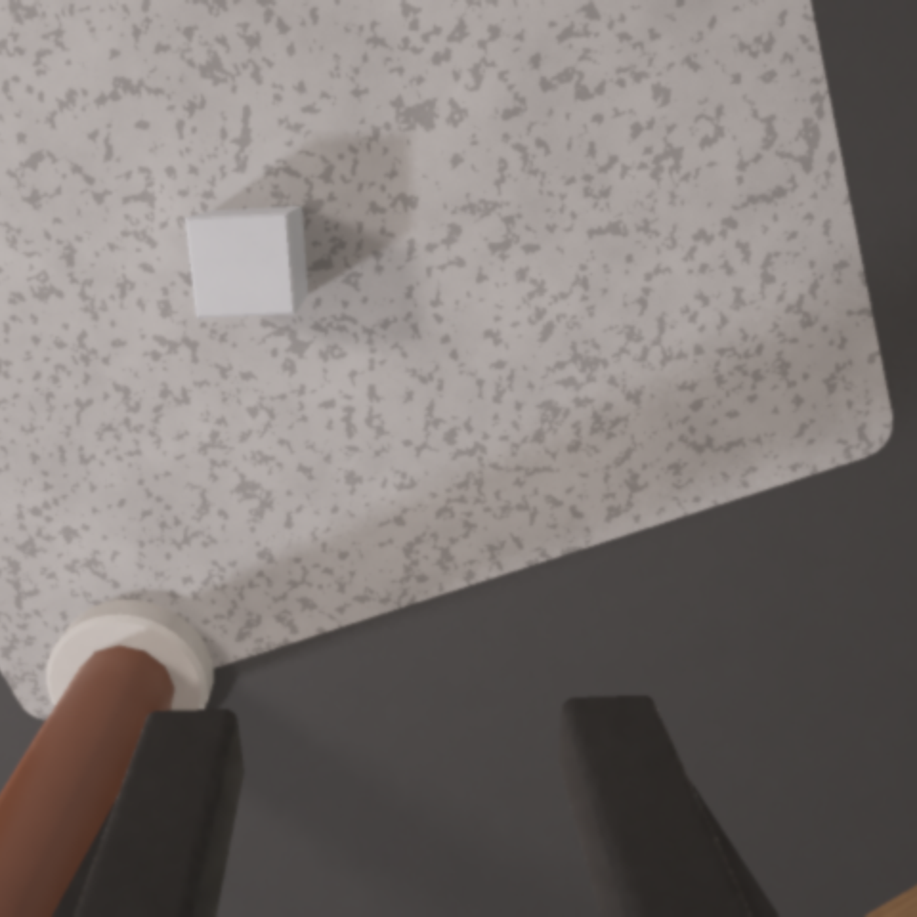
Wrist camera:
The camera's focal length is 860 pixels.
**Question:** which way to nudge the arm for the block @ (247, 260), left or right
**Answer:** Left, no doubt.

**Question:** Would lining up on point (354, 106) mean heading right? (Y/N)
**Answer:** N

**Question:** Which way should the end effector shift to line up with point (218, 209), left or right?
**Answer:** Left, judging by the image.

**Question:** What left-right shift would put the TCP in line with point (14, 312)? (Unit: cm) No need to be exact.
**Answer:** It's 18 centimeters left.

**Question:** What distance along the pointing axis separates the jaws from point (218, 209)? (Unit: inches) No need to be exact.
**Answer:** Estimated 14 inches.

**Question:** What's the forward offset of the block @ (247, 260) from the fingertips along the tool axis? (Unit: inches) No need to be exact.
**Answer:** About 12 inches, forward only.

